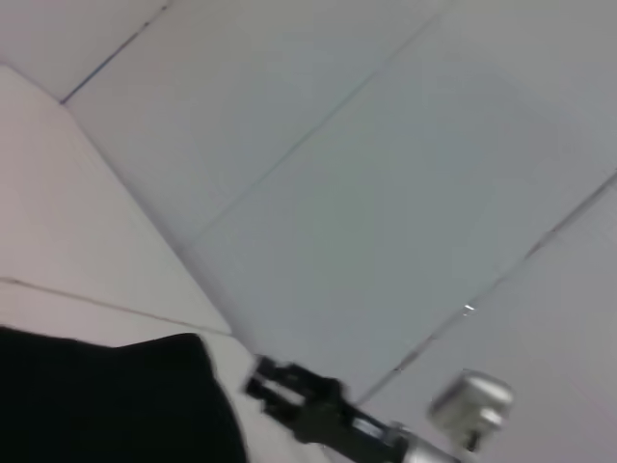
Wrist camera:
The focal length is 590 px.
<question>Could you tell me how far apart the point at (327, 123) and the point at (99, 445) really are, in cm? Answer in JSON.</question>
<answer>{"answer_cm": 65.5}</answer>
<question>So how far away from us is the point at (104, 263) in this picture, in cm? Answer in JSON.</question>
<answer>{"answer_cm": 67.4}</answer>
<question>For this image, determine the depth of the point at (403, 270). [cm] Answer in JSON.</question>
<answer>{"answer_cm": 87.1}</answer>
